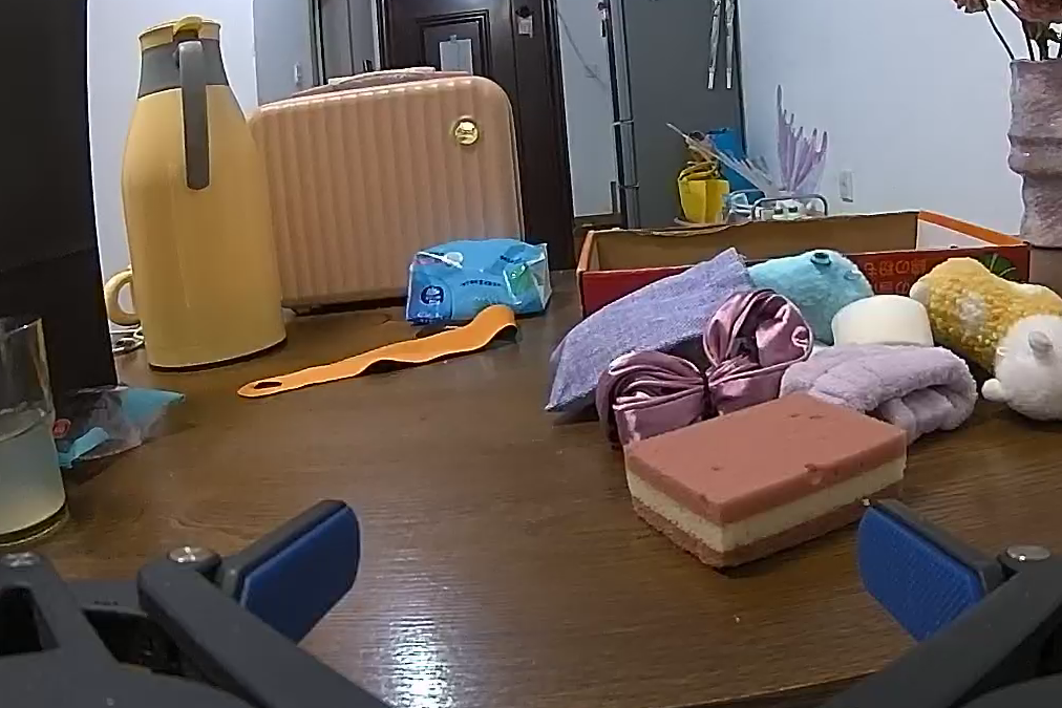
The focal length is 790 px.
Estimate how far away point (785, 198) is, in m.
2.533
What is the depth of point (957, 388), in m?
0.379
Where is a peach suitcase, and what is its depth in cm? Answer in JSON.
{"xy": [384, 166], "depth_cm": 79.1}
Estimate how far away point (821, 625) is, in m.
0.239
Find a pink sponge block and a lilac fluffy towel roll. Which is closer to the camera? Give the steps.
Pink sponge block: pixel (751, 484), depth ≈ 27.8 cm
Lilac fluffy towel roll: pixel (915, 389), depth ≈ 36.9 cm
Depths: 27.8 < 36.9
Closer to the camera: pink sponge block
